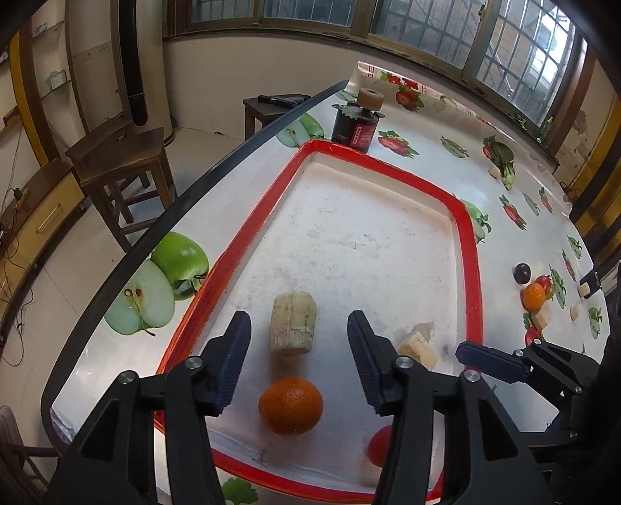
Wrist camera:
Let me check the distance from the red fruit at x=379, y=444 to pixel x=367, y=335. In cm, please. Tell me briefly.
Around 7.9 centimetres, point to point.
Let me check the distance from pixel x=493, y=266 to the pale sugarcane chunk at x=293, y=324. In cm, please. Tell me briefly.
Around 26.6 centimetres, point to point.
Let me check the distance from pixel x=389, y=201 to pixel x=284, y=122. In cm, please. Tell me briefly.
Around 17.7 centimetres, point to point.
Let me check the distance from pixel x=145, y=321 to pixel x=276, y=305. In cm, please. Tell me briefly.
Around 9.4 centimetres, point to point.
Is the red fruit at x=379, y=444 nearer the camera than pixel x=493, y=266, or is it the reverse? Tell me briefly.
Should be the red fruit at x=379, y=444.
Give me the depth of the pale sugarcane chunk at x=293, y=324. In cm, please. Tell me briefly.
It's 13.5 centimetres away.
